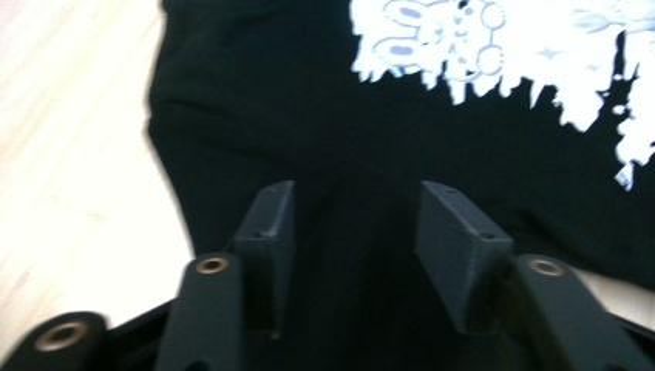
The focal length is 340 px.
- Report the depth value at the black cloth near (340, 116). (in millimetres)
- 188 millimetres
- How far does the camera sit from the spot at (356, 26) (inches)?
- 8.1 inches
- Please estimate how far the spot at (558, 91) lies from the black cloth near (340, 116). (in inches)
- 4.6 inches
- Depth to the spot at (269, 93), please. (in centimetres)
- 19.9 centimetres
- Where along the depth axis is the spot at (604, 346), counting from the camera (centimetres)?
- 4.8 centimetres
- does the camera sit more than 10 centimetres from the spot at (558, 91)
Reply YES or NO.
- YES
